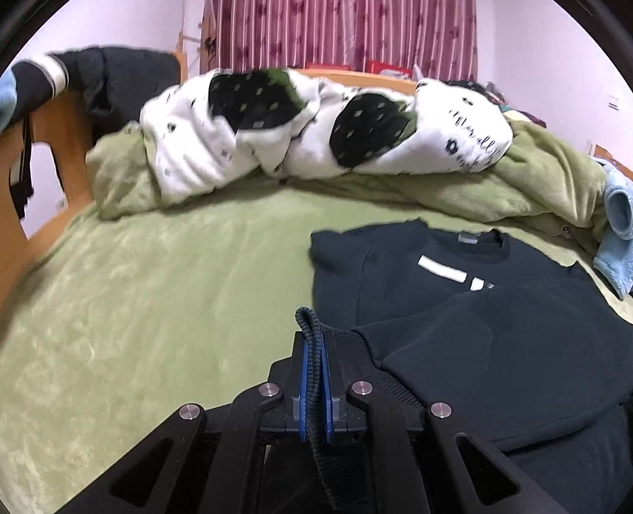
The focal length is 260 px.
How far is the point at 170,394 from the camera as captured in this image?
15.6cm

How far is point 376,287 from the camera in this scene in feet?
0.748

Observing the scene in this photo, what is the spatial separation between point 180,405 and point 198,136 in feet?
1.294

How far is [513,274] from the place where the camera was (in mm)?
285

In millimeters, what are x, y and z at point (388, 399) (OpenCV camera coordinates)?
(23, 44, 68)

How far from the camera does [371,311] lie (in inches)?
8.18

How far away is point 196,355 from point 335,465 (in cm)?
15.5

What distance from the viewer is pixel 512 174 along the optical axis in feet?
1.227

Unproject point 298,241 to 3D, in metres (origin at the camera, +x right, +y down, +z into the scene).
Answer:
(-0.024, -0.020, 0.333)

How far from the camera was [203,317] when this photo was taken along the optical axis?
0.733 feet

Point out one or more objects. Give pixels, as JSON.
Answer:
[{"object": "ribbed hem", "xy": [312, 329]}]

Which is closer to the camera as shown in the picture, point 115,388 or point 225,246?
point 115,388

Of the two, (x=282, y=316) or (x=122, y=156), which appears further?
(x=122, y=156)

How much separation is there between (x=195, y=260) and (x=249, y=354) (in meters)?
0.158

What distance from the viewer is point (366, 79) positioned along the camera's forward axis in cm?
64.6

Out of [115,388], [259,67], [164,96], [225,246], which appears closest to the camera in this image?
[115,388]

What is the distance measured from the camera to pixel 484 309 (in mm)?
196

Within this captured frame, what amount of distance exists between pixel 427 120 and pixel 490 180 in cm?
19.0
